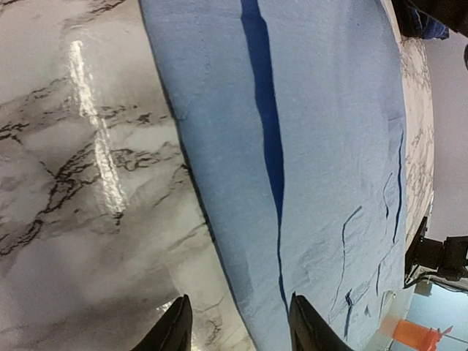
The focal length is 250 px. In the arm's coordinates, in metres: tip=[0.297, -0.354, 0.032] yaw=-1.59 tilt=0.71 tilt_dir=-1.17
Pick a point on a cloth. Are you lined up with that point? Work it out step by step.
Cloth: pixel (264, 112)
Going straight down, the gripper lands at: (211, 285)
Error right in the picture ≈ 0.031 m
Error up in the picture ≈ 0.081 m
Picture right, in the arm's axes = (cos(yaw), sin(yaw)) = (cos(-1.59), sin(-1.59)) = (-0.019, -1.000)
Picture up, in the arm's axes = (-sin(yaw), cos(yaw)) = (1.000, -0.019)
Move = error right × picture right + error up × picture up = 0.031 × (-0.019, -1.000) + 0.081 × (1.000, -0.019) = (0.080, -0.033) m
Target = tip + move = (0.297, -0.354) + (0.080, -0.033) = (0.377, -0.387) m
Length of the move = √(0.080² + (-0.033)²) = 0.087 m
Lined up (within 0.02 m)? 0.087 ≥ 0.02, so no
